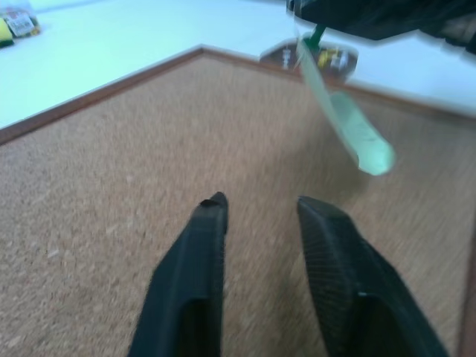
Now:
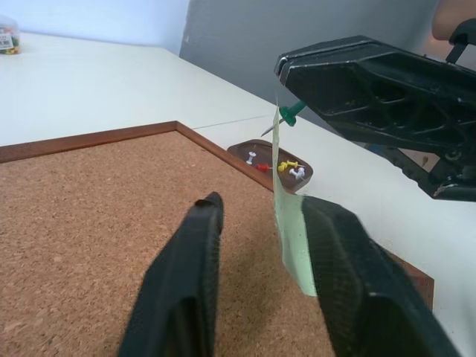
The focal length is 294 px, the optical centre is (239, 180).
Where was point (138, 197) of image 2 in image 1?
[184, 120]
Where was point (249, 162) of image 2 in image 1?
[285, 67]
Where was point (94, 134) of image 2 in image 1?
[128, 79]
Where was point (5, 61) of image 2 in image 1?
[33, 42]
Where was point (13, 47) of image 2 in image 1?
[34, 27]
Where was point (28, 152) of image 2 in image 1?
[77, 107]
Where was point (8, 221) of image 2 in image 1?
[80, 162]
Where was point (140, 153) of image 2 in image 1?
[175, 84]
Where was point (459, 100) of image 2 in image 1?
moved
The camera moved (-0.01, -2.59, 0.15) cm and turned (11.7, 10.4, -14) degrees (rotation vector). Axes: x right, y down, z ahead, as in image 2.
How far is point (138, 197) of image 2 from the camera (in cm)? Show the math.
Match in image 1: (184, 120)
Lens distortion: small
Corrected for the turn = (184, 120) rotated by (-11.7, -10.4, 14) degrees = (138, 161)
Shift in y = 161 − 197 = -36 px
Pixels from centre = 161 − 180 = -19 px
Depth = (focal length × move down − pixels from centre × move ahead) ÷ shift = (294 × (-2.59) − (-19) × 0.15) ÷ (-36) = (-761.46 − (-2.85)) ÷ (-36) = -758.61 ÷ (-36) = 21.1 cm
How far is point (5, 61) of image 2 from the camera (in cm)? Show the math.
Match in image 1: (33, 42)
Lens distortion: too large to triangulate
Depth ≈ 37.1 cm
